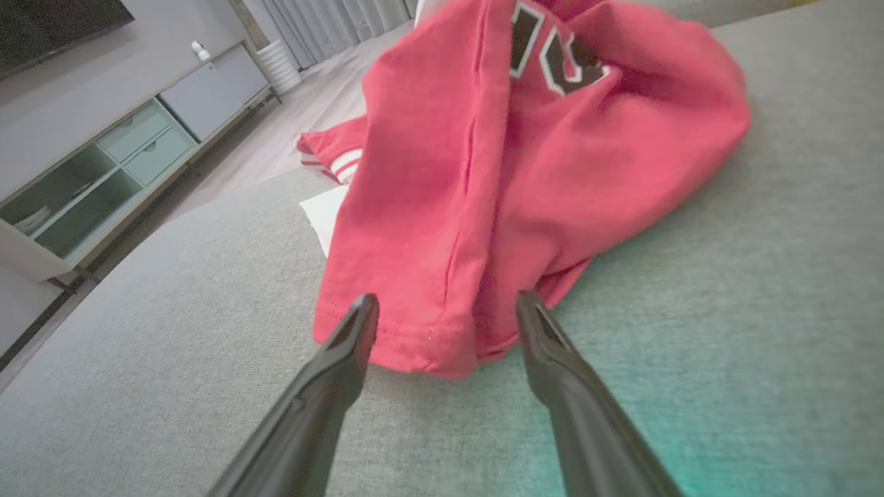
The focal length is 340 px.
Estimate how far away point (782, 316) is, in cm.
9.6
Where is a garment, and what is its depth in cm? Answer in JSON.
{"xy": [483, 173], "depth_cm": 11.5}
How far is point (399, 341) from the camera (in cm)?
11.2
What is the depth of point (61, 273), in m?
1.42
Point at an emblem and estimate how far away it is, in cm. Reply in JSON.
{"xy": [553, 56], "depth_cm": 15.5}
